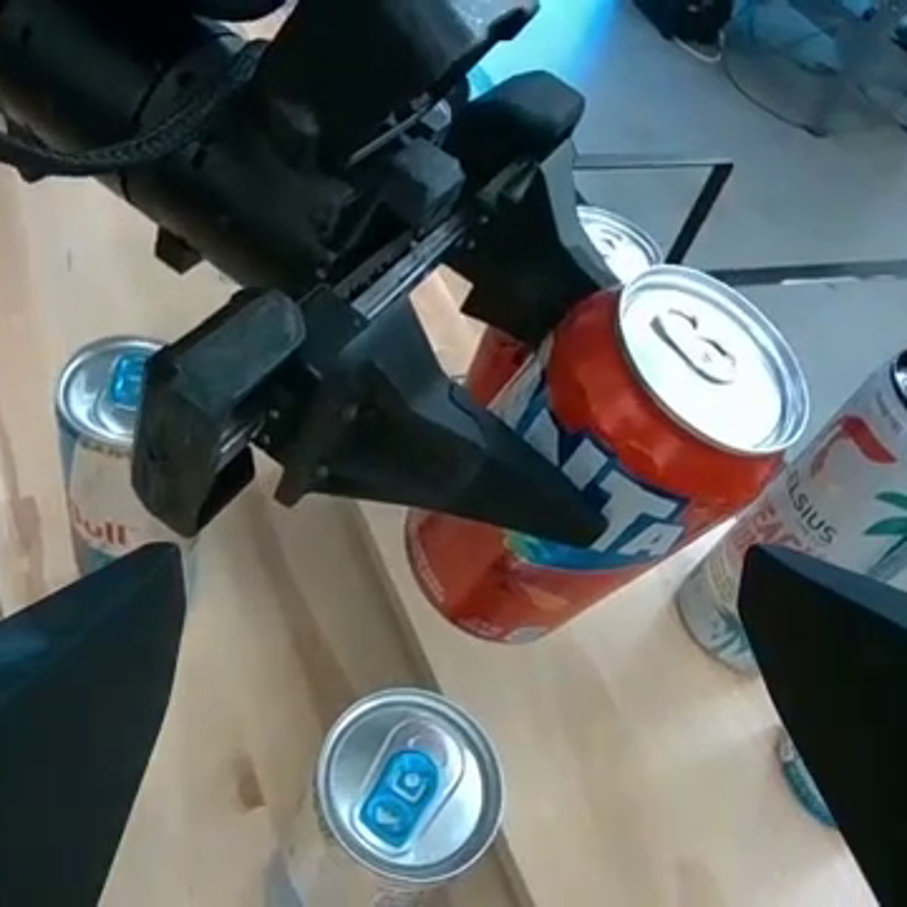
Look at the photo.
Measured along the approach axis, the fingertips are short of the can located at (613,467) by 7.7 centimetres.
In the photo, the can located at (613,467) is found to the right of the gripper.
